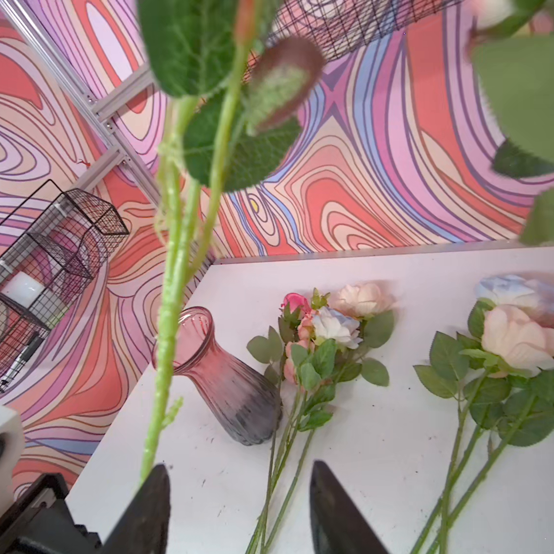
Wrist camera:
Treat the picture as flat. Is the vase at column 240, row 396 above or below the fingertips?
In the picture, the vase at column 240, row 396 is above the fingertips.
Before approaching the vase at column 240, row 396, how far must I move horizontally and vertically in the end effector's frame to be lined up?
It's 0.6 in to the right and 9.7 in down.
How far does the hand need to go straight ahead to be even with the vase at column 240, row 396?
11.5 in from the fingertips.
